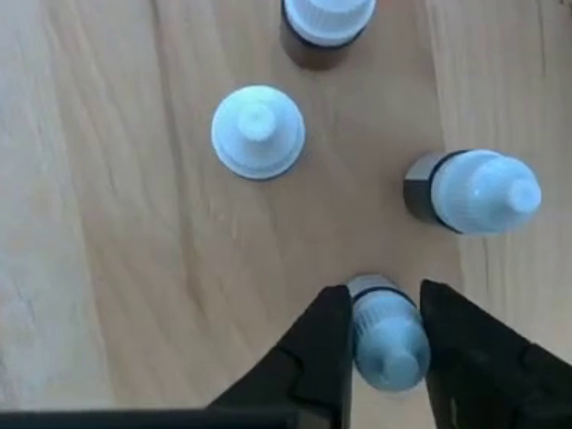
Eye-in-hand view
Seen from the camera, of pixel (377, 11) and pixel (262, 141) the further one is pixel (377, 11).
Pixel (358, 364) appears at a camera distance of 3.5 in.
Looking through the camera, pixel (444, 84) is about 5.0 in away.
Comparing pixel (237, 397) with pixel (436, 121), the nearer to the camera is pixel (237, 397).
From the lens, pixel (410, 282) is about 5.2 in away.
